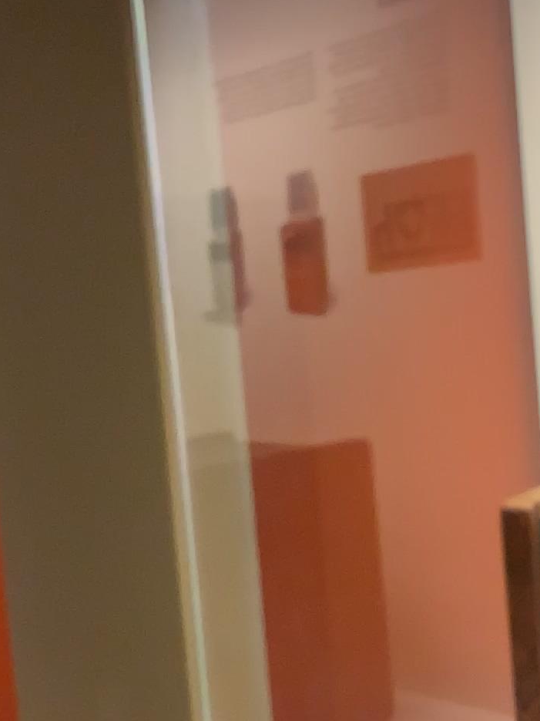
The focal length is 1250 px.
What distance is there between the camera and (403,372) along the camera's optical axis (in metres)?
1.74

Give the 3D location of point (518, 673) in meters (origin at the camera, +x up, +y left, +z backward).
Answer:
(-0.26, -0.20, -1.02)

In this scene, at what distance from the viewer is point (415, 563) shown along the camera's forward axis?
1.80m

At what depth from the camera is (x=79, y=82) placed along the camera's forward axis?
2000 mm

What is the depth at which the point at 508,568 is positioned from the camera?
102 cm

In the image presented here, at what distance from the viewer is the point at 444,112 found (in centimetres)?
163

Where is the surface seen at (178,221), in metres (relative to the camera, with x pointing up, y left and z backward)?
(0.22, 0.14, -1.97)

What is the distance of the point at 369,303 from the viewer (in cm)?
173

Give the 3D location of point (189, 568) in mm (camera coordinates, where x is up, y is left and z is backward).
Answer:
(-263, 101, -1579)

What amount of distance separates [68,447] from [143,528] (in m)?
0.22

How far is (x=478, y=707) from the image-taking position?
1.67 meters

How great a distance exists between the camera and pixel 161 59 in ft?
6.58

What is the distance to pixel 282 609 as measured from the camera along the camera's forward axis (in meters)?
1.99
